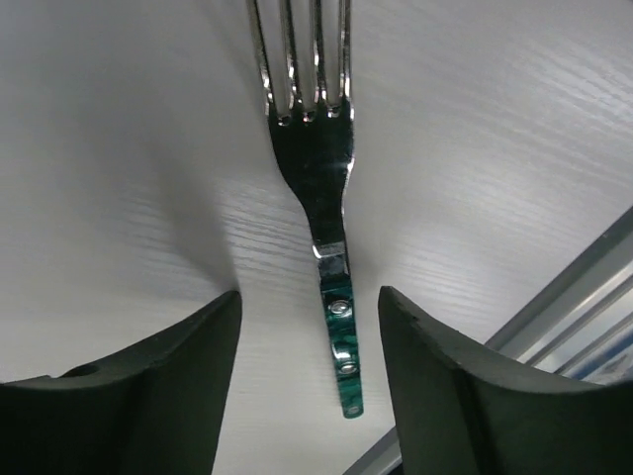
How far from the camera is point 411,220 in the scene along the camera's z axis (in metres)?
0.14

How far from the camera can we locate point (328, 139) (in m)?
0.11

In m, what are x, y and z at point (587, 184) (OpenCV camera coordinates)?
(0.100, -0.021, 0.142)

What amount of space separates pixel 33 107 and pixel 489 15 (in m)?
0.12

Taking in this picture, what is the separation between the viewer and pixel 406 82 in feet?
0.35

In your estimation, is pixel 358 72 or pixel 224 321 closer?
pixel 358 72

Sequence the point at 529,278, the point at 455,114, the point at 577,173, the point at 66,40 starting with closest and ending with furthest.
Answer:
1. the point at 66,40
2. the point at 455,114
3. the point at 577,173
4. the point at 529,278

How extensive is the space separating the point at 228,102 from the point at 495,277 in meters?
0.13

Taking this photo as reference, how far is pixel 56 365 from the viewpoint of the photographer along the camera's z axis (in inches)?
6.11

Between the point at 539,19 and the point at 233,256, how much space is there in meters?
0.11

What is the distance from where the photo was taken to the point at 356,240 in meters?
0.14

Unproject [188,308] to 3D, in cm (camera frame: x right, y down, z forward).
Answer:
(-4.9, 2.6, 14.7)

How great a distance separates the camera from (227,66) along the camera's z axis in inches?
3.77

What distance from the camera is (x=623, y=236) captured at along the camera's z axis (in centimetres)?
16.7

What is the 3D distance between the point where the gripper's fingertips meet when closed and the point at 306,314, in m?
0.02

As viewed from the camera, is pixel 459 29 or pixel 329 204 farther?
pixel 329 204

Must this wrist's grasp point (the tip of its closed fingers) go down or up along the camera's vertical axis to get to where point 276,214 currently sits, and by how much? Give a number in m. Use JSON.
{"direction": "up", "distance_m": 0.029}

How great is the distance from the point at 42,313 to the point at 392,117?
13.7 cm

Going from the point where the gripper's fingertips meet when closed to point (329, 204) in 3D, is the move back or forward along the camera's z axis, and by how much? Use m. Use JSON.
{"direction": "back", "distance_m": 0.028}

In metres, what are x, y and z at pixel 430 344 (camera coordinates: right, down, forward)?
(0.027, 0.024, 0.090)

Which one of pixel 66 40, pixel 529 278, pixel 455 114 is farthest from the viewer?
pixel 529 278

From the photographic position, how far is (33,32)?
8.5 cm

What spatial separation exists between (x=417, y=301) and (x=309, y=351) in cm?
5.4

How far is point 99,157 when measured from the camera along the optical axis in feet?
0.34

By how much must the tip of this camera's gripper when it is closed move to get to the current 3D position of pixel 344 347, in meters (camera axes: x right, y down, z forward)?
(0.016, 0.025, 0.015)

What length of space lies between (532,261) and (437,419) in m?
0.11

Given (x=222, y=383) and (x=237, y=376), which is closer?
(x=222, y=383)
